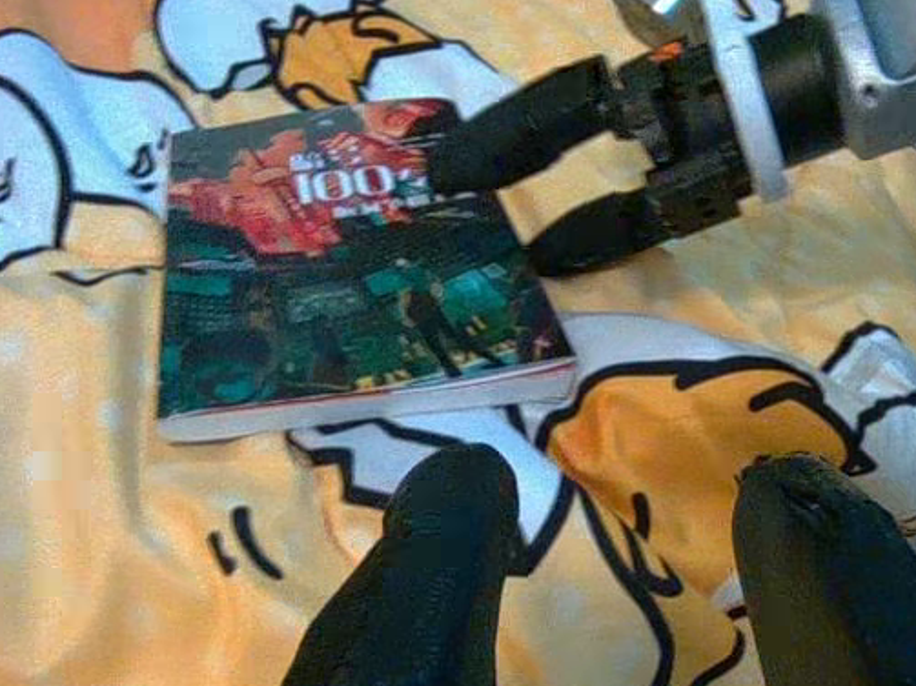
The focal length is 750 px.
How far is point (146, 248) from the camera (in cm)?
30.9
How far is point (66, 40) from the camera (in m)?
0.379
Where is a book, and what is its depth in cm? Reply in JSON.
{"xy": [341, 293], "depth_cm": 28.0}
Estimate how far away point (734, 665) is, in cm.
26.2
